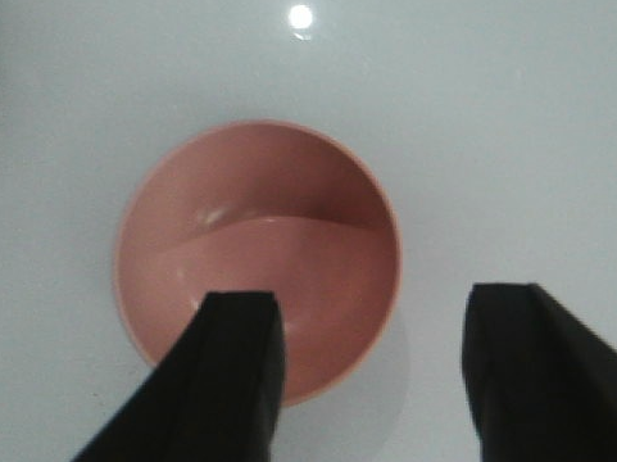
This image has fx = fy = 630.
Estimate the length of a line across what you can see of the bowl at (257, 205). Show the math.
Real size ≈ 13.1 cm
Edges: (125, 213), (395, 296)
Size in the image = sqrt((395 - 125)^2 + (296 - 213)^2) = 282 px
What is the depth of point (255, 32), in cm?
38.8
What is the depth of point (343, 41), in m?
0.387
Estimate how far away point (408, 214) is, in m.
0.357
